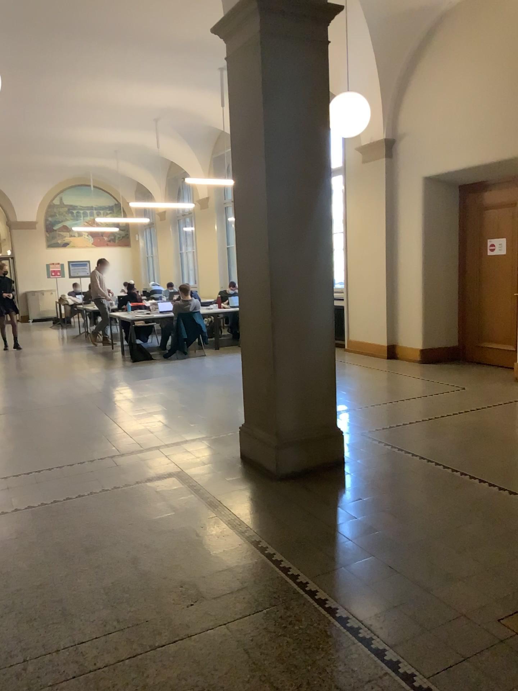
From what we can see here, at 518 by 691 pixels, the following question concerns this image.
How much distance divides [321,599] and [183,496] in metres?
1.48

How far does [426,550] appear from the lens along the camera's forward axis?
119 inches

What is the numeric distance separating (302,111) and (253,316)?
147 centimetres

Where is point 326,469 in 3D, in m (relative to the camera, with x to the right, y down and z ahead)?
(0.51, 0.98, 4.25)

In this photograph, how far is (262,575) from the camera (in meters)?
2.87

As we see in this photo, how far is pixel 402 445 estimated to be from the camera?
463 cm

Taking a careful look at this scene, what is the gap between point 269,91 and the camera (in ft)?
12.7

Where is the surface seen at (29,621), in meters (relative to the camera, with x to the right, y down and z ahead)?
(-1.03, 1.27, 2.58)

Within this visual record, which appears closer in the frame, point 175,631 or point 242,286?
point 175,631

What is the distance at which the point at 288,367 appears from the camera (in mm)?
4156

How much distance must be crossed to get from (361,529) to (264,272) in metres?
1.83

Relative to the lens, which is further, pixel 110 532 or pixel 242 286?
pixel 242 286

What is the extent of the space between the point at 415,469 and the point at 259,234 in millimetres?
2024

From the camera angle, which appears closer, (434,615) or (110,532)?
(434,615)

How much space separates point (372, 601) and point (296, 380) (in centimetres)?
183

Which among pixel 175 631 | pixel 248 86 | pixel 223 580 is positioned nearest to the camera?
pixel 175 631

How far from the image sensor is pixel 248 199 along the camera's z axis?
13.0 ft

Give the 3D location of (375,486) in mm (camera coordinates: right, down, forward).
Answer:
(799, 1008, 3898)

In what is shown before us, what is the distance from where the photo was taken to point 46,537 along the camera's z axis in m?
3.38

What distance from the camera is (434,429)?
16.3 feet

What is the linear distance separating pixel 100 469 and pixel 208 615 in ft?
7.12

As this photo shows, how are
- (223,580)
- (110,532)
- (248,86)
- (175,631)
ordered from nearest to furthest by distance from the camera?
(175,631) < (223,580) < (110,532) < (248,86)

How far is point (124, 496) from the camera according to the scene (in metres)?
3.93
